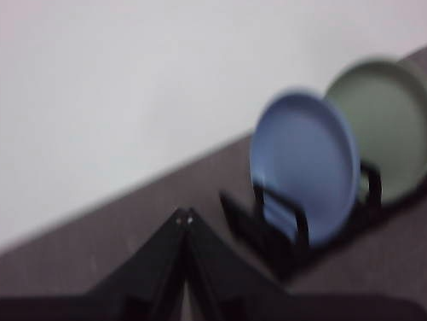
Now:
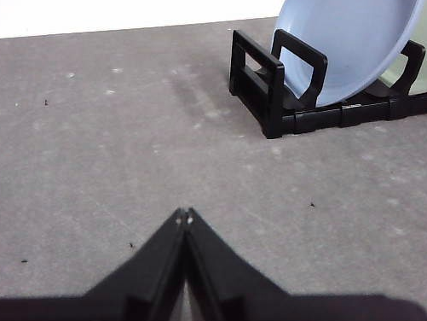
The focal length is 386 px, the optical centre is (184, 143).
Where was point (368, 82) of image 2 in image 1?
[343, 221]
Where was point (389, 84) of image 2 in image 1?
[362, 196]
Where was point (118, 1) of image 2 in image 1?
[115, 175]
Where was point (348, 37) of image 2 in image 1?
[312, 177]
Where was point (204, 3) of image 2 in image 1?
[184, 148]
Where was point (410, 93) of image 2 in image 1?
[382, 201]
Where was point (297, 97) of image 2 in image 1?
[294, 236]
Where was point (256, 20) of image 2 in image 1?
[233, 144]
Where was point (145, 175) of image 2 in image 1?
out of view
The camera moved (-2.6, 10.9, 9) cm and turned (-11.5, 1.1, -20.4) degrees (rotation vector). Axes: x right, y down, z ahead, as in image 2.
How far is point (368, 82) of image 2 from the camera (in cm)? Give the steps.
Same point in image 1: (343, 221)
Lens distortion: small
Without the rotation = (343, 221) rotated by (11.5, -1.1, 20.4) degrees = (307, 191)
Shift in y = 191 - 82 = 109 px
Pixels from centre = 191 - 143 = 48 px
Depth = (focal length * move down - pixels from centre * move ahead) / shift = (386 * 10.9 - 48 * 9) / 109 = (4207.4 - 432) / 109 = 3775.4 / 109 = 34.6 cm
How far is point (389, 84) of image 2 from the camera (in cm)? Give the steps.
Same point in image 1: (362, 196)
Lens distortion: small
Without the rotation = (362, 196) rotated by (11.5, -1.1, 20.4) degrees = (334, 175)
Shift in y = 175 - 84 = 91 px
Pixels from centre = 175 - 143 = 32 px
Depth = (focal length * move down - pixels from centre * move ahead) / shift = (386 * 10.9 - 32 * 9) / 91 = (4207.4 - 288) / 91 = 3919.4 / 91 = 43.1 cm
